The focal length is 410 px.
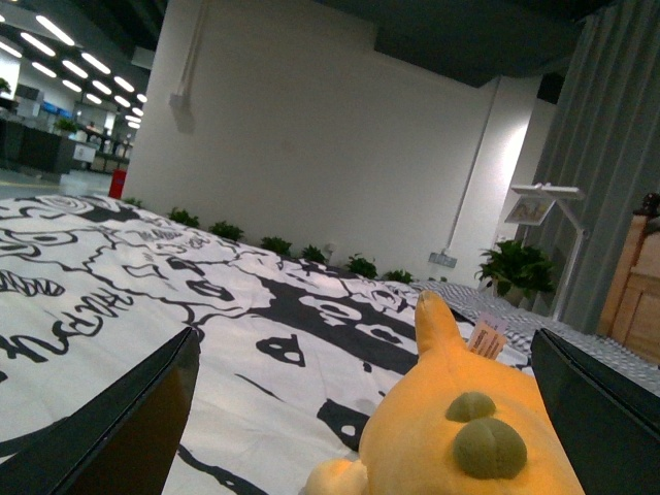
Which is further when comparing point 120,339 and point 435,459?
point 120,339

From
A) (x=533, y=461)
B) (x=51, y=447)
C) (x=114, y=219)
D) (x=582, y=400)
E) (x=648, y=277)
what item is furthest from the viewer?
(x=648, y=277)

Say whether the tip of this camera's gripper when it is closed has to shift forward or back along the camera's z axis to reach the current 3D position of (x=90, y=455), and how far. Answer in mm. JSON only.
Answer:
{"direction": "back", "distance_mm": 38}

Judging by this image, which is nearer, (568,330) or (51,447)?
(51,447)

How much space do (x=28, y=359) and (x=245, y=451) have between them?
0.187m

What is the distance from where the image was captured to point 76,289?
501 mm

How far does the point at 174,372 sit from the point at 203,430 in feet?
0.749

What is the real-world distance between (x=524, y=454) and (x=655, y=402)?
68 millimetres

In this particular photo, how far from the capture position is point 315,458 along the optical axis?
29.3cm

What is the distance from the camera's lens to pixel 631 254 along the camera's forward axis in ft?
5.405

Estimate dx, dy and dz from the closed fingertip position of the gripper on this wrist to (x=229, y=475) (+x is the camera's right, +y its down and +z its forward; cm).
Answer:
(-6.9, 11.6, 14.9)

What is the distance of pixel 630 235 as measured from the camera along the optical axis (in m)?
1.673

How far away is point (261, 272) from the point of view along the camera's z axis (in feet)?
2.978

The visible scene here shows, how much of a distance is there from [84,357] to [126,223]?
2.536 ft

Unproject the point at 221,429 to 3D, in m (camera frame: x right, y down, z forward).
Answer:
(-0.077, 0.128, 0.292)

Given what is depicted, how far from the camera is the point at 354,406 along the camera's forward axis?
39.0cm

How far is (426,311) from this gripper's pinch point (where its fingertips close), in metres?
0.211

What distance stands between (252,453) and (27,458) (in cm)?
24.1

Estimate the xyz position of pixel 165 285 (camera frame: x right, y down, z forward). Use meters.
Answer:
(-0.250, 0.052, 0.622)

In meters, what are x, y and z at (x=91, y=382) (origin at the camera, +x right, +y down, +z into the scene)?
(-0.180, 0.099, 0.306)

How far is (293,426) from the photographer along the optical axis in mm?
325

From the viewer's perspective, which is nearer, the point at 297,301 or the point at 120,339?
the point at 120,339

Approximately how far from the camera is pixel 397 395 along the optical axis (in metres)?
0.238

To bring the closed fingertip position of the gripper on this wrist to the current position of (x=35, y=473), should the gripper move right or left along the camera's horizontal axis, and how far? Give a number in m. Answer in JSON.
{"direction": "left", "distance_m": 0.050}

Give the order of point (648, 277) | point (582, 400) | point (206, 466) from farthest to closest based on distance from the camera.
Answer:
point (648, 277)
point (206, 466)
point (582, 400)

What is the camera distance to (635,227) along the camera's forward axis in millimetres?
1661

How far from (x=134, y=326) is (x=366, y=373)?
264 millimetres
